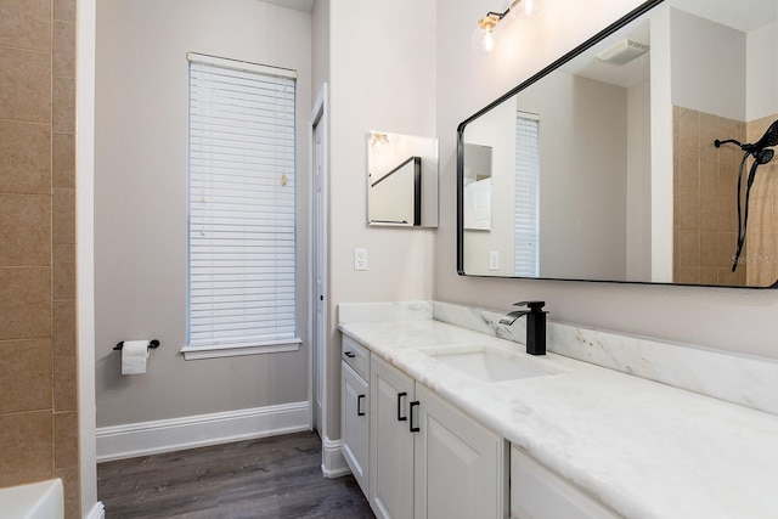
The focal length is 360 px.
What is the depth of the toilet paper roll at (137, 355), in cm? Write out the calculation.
Opposite edges: (135, 340), (135, 374)
Physical size ~ 20.6 cm
Size in pixels = 374 - 340 = 34 px
Distance from the camera = focal length * physical size / size in pixels = 360 * 20.6 / 34 = 218.1 cm
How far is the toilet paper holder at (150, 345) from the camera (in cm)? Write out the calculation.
Opposite edges: (114, 346), (160, 343)
Physical size ~ 28.9 cm
Size in pixels = sqrt((160 - 114)**2 + (346 - 343)**2) = 46 px
Distance from the camera = focal length * physical size / size in pixels = 360 * 28.9 / 46 = 226.2 cm
